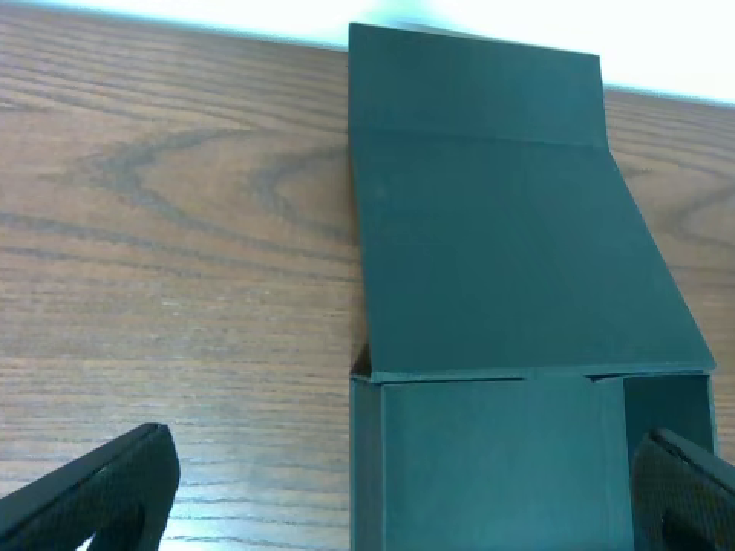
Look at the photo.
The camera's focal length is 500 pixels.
Input: For this image, determine the depth of the spot at (x=325, y=299).
Output: 32.2 centimetres
Input: How far apart are the spot at (x=325, y=299) and the spot at (x=245, y=421) in real space, point to point?
Output: 8.8 centimetres
Input: 40 centimetres — is the spot at (x=0, y=305) closer than that to the camera? Yes or no?
Output: yes
Input: Can you tell how far the spot at (x=510, y=204) is from the camera?
Output: 31.9 centimetres
Input: Estimate how far from the lens the spot at (x=219, y=285) is.
Output: 31.2 centimetres
Input: How much more depth does the spot at (x=726, y=118) have than the spot at (x=120, y=409)?
Output: 10.8 centimetres
